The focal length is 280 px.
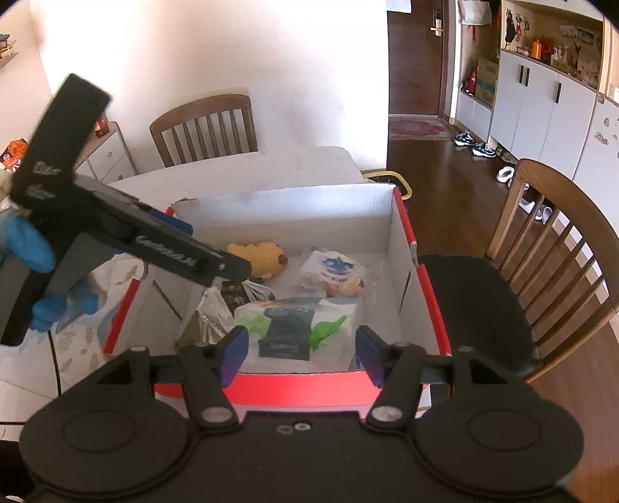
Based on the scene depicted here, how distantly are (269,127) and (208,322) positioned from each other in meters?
1.155

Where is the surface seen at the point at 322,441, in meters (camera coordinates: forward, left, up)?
(0.049, -0.004, -0.035)

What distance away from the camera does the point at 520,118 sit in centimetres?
144.8

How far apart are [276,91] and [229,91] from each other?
20.3 centimetres

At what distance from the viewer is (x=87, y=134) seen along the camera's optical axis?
10.8 centimetres

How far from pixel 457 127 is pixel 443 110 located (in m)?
0.272

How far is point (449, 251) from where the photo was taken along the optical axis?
1385 millimetres

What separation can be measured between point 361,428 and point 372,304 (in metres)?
0.286

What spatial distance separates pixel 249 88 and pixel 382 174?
2.477ft

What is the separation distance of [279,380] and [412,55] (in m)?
3.086

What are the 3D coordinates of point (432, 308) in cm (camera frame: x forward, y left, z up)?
(20.2, -9.8, -3.4)

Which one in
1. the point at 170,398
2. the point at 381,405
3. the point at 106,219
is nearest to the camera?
the point at 381,405

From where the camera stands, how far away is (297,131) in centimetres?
122.5

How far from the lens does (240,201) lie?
1.083 ft

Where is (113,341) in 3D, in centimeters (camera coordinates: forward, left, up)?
(20.8, 16.8, -7.0)

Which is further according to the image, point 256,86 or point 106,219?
point 256,86

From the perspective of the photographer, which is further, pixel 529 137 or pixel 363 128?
pixel 529 137

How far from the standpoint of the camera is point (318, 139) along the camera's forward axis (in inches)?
49.42

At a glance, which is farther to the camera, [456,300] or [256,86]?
[256,86]

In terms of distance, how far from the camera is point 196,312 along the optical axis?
274 mm

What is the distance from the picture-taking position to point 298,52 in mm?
951

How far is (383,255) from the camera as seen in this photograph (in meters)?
0.377

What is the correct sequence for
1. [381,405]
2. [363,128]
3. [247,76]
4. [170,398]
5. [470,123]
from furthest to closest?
[470,123] → [363,128] → [247,76] → [170,398] → [381,405]
